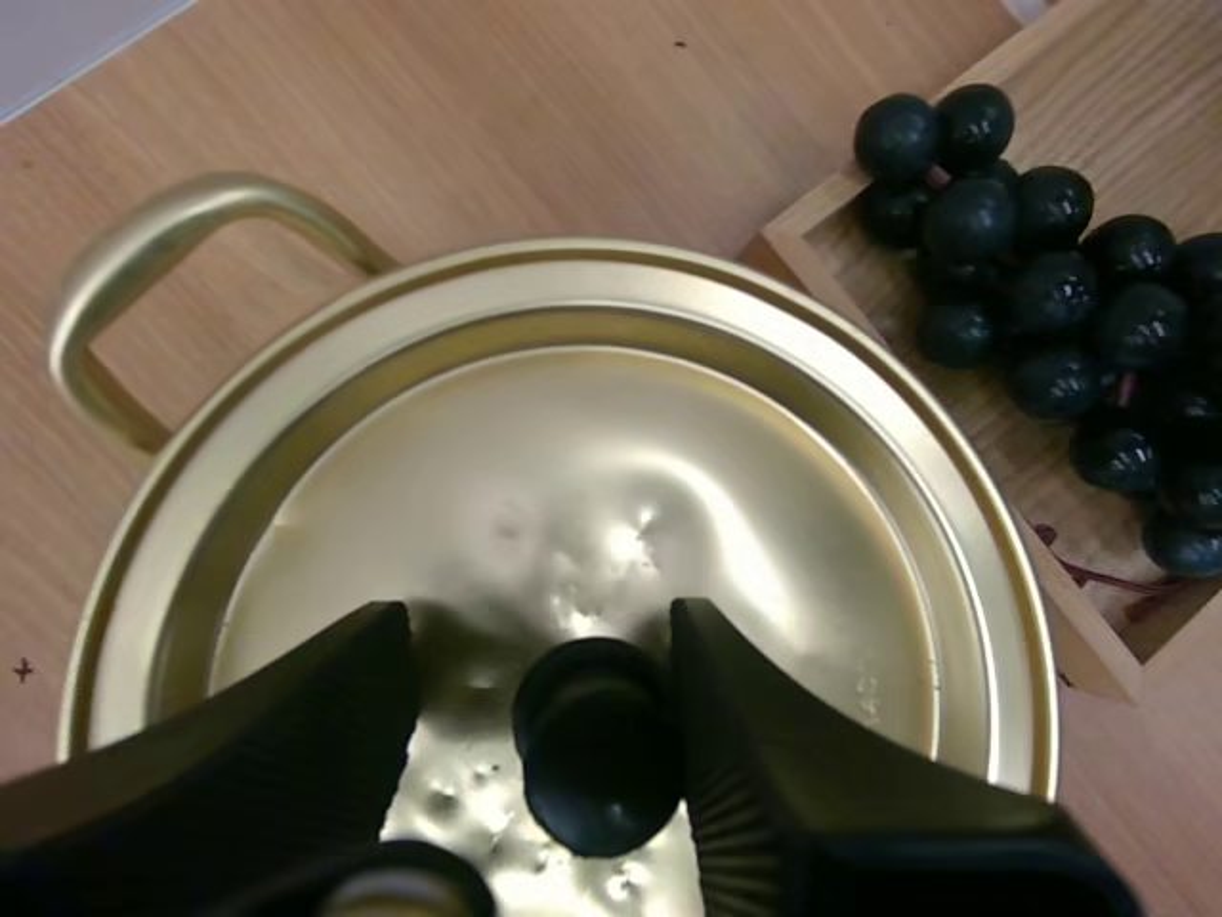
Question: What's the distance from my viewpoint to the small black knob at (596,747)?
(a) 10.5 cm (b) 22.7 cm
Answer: (a) 10.5 cm

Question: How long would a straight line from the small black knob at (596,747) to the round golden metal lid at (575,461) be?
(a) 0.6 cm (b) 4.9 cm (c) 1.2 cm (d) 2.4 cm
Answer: (b) 4.9 cm

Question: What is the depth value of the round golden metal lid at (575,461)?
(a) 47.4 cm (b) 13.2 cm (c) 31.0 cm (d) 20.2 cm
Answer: (b) 13.2 cm

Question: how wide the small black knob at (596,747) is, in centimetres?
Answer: 2.3 cm.

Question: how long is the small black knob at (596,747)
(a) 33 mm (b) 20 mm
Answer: (a) 33 mm

